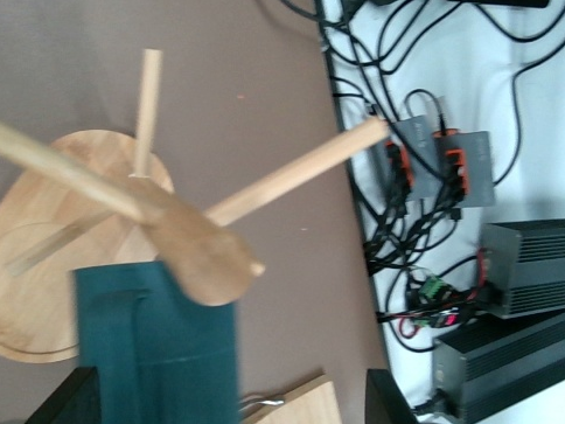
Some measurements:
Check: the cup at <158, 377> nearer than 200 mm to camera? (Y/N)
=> Y
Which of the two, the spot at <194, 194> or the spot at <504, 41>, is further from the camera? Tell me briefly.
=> That's the spot at <504, 41>.
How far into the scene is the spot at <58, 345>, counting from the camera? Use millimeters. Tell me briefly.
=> Around 397 mm.
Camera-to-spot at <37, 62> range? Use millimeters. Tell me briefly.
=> Maybe 356 mm.
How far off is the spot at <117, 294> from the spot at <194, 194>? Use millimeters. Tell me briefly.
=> approx 276 mm
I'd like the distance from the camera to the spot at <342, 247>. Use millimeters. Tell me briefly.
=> It's 525 mm away.
